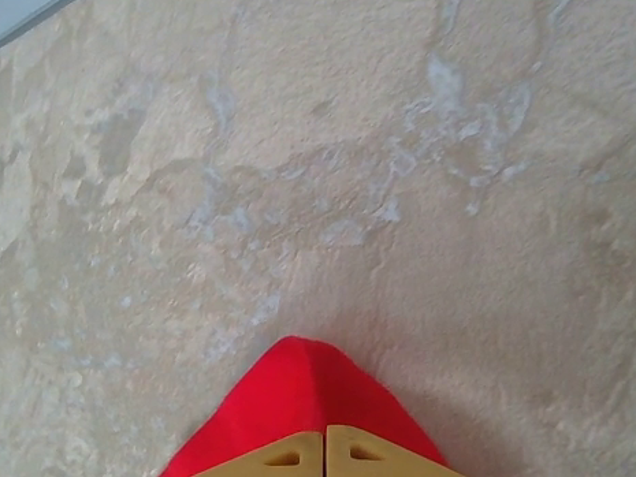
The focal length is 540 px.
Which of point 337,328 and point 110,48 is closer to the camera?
point 337,328

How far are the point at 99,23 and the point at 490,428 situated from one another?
144mm

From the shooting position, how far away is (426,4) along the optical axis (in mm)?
107

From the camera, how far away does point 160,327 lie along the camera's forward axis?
0.473ft

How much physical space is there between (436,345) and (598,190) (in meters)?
0.041

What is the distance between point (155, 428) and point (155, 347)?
0.074ft

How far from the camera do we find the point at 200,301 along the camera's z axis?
137 millimetres

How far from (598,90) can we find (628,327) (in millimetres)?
41

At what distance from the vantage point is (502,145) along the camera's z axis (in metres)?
0.101

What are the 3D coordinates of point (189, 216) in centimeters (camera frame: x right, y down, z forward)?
(-3.3, -0.5, 13.8)

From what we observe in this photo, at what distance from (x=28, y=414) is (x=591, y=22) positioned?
0.190 m

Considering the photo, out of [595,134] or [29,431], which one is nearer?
[595,134]

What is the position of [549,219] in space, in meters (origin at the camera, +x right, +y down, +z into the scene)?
(0.042, -0.003, 0.097)

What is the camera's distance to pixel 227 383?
134 mm

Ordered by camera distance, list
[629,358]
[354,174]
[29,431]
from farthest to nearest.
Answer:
[29,431] → [354,174] → [629,358]

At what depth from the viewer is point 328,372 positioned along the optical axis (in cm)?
10.9

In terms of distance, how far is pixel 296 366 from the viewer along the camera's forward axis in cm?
11.2

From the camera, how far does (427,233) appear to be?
0.354 ft

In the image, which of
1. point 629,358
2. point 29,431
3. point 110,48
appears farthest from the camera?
point 29,431

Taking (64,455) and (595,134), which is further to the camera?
(64,455)

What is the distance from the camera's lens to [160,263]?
143 mm

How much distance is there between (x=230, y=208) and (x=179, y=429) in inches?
2.42

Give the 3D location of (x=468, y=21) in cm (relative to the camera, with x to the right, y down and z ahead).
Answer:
(2.9, -4.1, 10.3)
